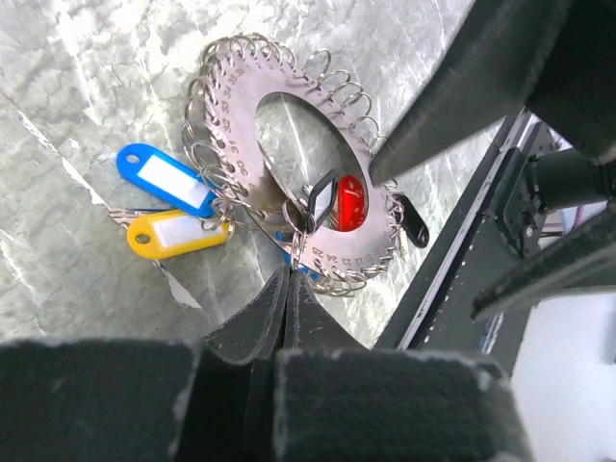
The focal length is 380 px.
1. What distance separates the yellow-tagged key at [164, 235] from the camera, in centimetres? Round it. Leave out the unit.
17
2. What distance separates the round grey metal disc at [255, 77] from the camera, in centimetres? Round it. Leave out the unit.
20
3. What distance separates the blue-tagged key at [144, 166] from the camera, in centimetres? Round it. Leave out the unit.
17
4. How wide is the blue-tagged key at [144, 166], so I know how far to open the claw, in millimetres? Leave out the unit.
19
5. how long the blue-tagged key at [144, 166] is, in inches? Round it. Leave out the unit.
2
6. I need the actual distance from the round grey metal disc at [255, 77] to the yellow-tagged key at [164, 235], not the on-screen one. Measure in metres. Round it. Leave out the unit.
0.10
